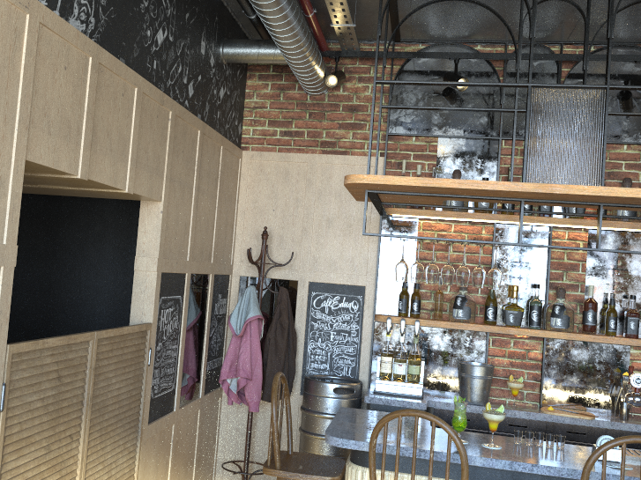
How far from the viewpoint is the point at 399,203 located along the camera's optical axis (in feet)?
14.4

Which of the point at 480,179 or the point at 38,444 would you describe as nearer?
the point at 38,444

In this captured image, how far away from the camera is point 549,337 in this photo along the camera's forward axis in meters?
4.95

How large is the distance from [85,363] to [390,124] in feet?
9.67

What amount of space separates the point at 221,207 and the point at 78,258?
991 mm

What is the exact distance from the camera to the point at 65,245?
4.95 m

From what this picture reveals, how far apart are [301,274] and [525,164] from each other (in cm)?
199

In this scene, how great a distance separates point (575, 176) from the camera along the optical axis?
3.76m

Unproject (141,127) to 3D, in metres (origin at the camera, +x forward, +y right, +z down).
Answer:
(3.48, -0.82, -0.52)

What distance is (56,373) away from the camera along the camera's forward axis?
282 centimetres

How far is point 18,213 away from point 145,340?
1.45m

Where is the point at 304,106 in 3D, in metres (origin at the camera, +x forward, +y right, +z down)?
(5.40, -0.11, -0.93)

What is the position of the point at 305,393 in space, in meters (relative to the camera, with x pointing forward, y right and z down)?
(5.00, -0.10, 0.98)

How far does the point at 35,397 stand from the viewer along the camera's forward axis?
105 inches

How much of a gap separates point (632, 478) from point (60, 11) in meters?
2.93

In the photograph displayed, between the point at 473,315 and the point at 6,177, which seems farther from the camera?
the point at 473,315

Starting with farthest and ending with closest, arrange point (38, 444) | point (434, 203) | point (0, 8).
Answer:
point (434, 203), point (38, 444), point (0, 8)

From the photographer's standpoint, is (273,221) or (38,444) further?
(273,221)

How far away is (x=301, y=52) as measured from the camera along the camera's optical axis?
4.39 m

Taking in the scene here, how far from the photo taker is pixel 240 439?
533 centimetres

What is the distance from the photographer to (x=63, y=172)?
276 cm

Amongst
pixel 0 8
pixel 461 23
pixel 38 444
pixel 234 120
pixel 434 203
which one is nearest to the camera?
pixel 0 8

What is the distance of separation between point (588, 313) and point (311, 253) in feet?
5.81
